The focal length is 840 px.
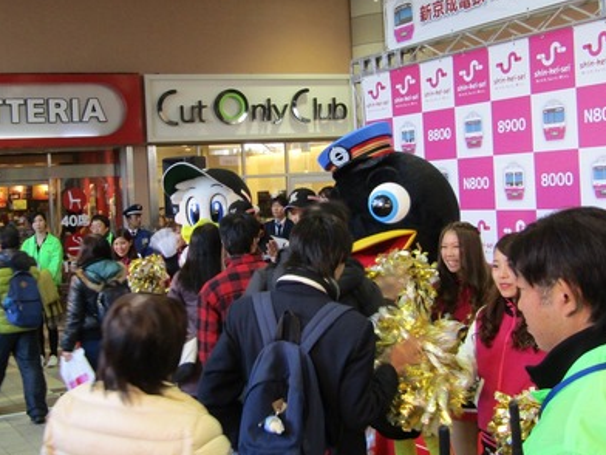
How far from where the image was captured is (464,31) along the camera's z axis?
5384mm

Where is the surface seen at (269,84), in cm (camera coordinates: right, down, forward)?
(-53, -228, 1325)

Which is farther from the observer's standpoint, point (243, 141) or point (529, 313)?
point (243, 141)

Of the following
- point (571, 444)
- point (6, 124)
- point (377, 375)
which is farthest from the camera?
point (6, 124)

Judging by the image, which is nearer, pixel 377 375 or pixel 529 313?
pixel 529 313

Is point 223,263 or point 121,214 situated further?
point 121,214

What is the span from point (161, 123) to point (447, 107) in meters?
7.70

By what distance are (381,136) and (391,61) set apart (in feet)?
4.69

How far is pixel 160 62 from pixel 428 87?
778 cm

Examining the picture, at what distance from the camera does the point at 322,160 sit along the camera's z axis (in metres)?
4.94

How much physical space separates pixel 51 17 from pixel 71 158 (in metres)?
2.09

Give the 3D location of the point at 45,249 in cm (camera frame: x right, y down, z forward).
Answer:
(-271, 24, 869)

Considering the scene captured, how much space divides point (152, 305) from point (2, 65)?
10565 mm

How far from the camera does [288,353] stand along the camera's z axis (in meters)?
2.61

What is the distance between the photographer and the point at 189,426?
2051 millimetres

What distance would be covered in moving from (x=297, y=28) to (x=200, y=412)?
12003 mm

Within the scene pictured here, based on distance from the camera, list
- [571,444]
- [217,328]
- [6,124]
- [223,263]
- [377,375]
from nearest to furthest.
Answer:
[571,444]
[377,375]
[217,328]
[223,263]
[6,124]

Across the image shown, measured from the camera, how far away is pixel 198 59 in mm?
12878

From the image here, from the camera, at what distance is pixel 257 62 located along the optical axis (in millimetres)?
13247

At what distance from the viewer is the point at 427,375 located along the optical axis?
3.26m

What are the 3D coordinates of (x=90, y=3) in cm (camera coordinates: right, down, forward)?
(-317, -333, 1223)

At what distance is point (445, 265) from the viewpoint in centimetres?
416

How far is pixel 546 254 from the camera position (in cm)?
151
